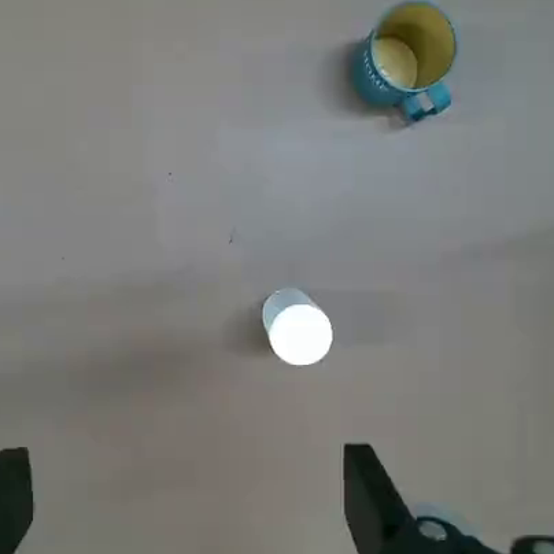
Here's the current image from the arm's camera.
the white lid distance (gripper tips) - 33.7 centimeters
